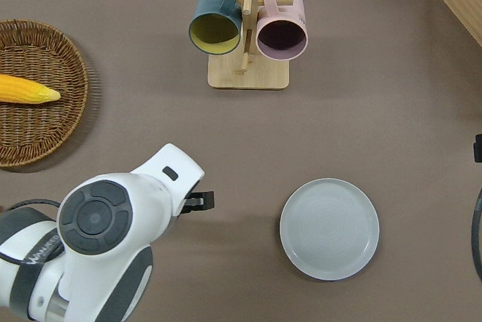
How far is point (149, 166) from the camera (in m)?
0.571
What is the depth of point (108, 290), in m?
0.448
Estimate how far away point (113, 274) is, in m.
0.446
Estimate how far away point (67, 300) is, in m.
0.441
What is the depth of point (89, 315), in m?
0.443
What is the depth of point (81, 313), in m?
0.442
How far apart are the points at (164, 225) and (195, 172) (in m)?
0.077
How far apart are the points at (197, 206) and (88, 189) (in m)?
0.251
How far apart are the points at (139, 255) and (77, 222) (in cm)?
8.0
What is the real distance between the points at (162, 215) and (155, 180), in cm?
4.6
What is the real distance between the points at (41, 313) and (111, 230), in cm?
12.2
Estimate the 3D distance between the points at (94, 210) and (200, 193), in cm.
25.1
